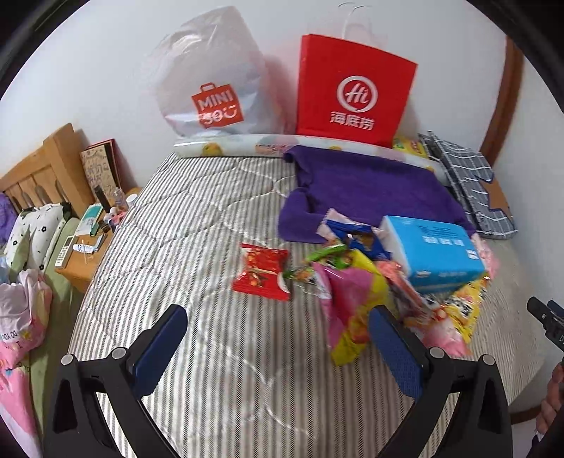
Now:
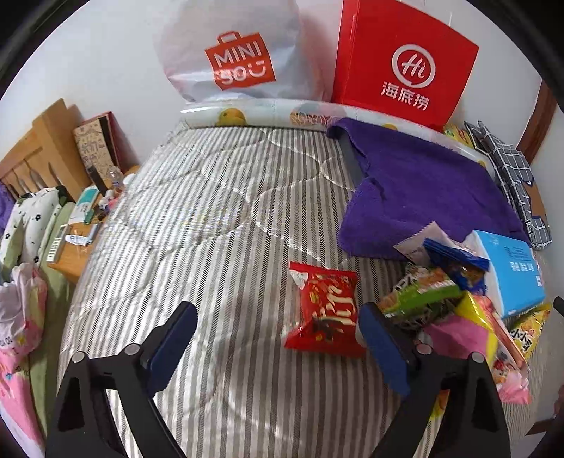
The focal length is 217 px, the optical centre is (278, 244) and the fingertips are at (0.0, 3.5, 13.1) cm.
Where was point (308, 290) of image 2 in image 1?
[248, 255]
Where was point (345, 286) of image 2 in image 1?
[274, 254]
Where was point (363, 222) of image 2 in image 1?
[292, 217]
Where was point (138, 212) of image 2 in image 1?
[144, 218]
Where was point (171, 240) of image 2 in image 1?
[168, 235]
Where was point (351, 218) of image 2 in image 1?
[284, 215]
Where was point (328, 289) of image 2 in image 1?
[262, 255]
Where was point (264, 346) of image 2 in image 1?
[223, 294]
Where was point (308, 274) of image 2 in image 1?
[251, 249]
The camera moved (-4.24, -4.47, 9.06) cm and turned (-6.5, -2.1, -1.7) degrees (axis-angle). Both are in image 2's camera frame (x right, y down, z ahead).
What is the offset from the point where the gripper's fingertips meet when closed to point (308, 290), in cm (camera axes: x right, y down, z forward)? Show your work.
Same point in image 1: (248, 255)
Lens distortion: small
Corrected for the turn = (248, 255) rotated by (6.5, 2.1, 1.7) degrees = (256, 230)
Parallax in y = 230 − 290 = -60 px
Pixels from centre = 230 − 244 = -14 px
Depth = (focal length × move down − pixels from centre × move ahead) ÷ parallax = (217 × (-4.47) − (-14) × 9.06) ÷ (-60) = (-969.99 − (-126.84)) ÷ (-60) = -843.15 ÷ (-60) = 14.1 cm
Right of the camera = (x − centre x) × depth ÷ focal length = (308 − 278) × 14.1 ÷ 217 = 1.9 cm
Down from the camera = (y − centre y) × depth ÷ focal length = (290 − 244) × 14.1 ÷ 217 = 3.0 cm
Offset = (right, down, depth) − fingertips = (1.9, 3.0, 14.1) − (0.0, 3.5, 13.1) = (1.9, -0.5, 1.0) cm
Between the fingers? maybe
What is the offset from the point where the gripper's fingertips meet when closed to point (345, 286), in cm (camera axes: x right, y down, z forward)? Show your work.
Same point in image 1: (274, 254)
Lens distortion: small
Corrected for the turn = (274, 254) rotated by (6.5, 2.1, 1.7) degrees = (282, 229)
Parallax in x = 282 − 345 = -63 px
Pixels from centre = 282 − 278 = 4 px
Depth = (focal length × move right − pixels from centre × move ahead) ÷ parallax = (217 × (-4.24) − 4 × 9.06) ÷ (-63) = (-920.08 − 36.24) ÷ (-63) = -956.32 ÷ (-63) = 15.2 cm
Right of the camera ≈ 4.9 cm
Down from the camera ≈ 3.1 cm
Offset = (right, down, depth) − fingertips = (4.9, 3.1, 15.2) − (0.0, 3.5, 13.1) = (4.9, -0.4, 2.1) cm
Between the fingers? no
